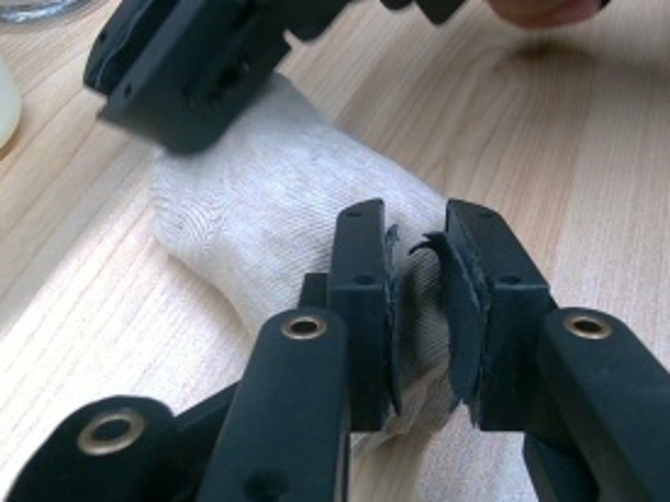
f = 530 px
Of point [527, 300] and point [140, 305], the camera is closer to point [527, 300].
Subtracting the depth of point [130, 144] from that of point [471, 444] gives -56 millimetres.
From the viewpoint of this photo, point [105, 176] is 159 millimetres away.
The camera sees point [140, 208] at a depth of 151 millimetres.
